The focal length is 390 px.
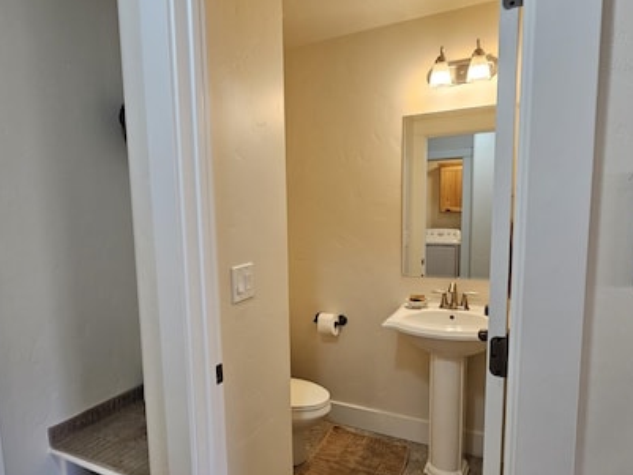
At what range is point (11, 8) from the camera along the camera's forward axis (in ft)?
4.41

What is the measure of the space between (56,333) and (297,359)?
150 cm

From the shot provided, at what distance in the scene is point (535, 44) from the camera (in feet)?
2.22

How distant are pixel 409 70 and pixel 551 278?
179 cm

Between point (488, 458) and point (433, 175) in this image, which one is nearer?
point (488, 458)

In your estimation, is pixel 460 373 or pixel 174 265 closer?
pixel 174 265

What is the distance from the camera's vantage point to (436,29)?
6.91 feet

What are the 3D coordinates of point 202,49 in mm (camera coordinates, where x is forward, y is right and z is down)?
(1017, -297, -483)

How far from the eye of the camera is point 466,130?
2113 mm

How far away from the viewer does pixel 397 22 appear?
218cm

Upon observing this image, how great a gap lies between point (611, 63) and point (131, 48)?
105 cm

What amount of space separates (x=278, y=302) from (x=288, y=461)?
2.36ft

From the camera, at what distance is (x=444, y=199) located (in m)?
2.17

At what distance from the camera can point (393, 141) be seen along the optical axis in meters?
2.23

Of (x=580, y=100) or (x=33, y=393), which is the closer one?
(x=580, y=100)

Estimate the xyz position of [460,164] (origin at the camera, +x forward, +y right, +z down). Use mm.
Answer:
(2137, 758, -381)

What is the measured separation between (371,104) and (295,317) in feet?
4.57

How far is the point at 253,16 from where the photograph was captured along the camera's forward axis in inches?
52.4

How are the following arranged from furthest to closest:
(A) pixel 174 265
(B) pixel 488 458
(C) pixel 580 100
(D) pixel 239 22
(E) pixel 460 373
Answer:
(E) pixel 460 373, (D) pixel 239 22, (A) pixel 174 265, (B) pixel 488 458, (C) pixel 580 100

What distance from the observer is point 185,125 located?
0.97 metres

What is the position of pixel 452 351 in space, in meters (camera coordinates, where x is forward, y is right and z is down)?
(1.84, 0.63, 0.54)

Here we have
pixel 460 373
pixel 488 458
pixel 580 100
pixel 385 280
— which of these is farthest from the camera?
pixel 385 280

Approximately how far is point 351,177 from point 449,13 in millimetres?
953
